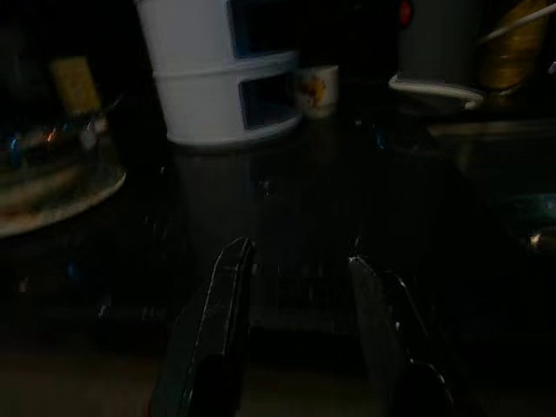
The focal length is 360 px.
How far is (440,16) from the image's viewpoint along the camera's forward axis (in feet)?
1.656

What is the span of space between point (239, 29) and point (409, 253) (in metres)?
0.394

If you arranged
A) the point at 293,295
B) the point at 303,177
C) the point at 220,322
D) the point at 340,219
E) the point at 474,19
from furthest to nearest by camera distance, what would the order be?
the point at 474,19, the point at 303,177, the point at 340,219, the point at 293,295, the point at 220,322

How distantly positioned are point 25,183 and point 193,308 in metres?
0.380

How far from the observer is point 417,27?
0.524m

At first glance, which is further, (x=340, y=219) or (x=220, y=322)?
(x=340, y=219)

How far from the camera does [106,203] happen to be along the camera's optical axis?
0.388m

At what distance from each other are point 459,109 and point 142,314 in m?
0.537

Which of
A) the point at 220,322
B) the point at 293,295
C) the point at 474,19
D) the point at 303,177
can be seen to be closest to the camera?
the point at 220,322

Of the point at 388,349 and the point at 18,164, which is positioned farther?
the point at 18,164

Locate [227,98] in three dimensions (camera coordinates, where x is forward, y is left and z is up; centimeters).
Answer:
(50.2, 7.4, 14.8)

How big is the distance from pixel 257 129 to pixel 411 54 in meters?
0.264

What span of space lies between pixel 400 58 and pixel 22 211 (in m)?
0.558

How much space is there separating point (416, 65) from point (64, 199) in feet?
1.701

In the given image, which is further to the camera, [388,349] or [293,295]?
[293,295]

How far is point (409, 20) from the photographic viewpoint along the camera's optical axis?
1.737 ft

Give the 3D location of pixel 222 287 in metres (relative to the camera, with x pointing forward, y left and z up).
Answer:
(0.079, 0.013, -0.019)

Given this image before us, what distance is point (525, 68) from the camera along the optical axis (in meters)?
0.570

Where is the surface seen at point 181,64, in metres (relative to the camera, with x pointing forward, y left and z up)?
(0.495, 0.137, 0.193)

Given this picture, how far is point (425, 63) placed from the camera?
54.0cm

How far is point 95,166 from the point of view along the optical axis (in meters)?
0.430

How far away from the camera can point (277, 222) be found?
294 mm

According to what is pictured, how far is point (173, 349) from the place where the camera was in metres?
0.067
